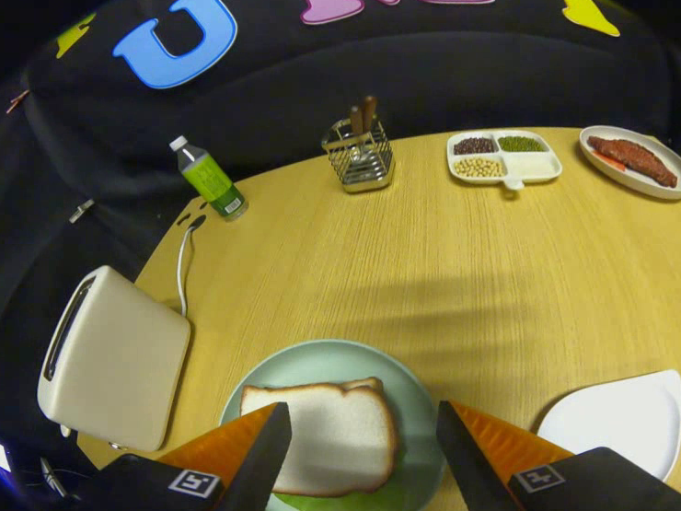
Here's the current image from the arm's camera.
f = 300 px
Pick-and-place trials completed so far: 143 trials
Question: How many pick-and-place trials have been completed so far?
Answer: So far, 143 trials have been completed.

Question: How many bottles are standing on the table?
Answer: There is one bottle on the table.

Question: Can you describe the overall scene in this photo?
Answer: A gripper reaches over a light wooden table set with food and kitchen items, including sliced bread on a green plate, a cream toaster, a bottle and a wire utensil holder. Toward the back are a divided dish of beans or grains and a dish holding a piece of reddish-brown food. A dark cloth with colorful letters hangs behind the table.

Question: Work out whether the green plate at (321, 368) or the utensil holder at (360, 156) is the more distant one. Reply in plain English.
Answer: The more distant is the utensil holder.

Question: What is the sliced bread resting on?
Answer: The sliced bread is resting on a round green plate.

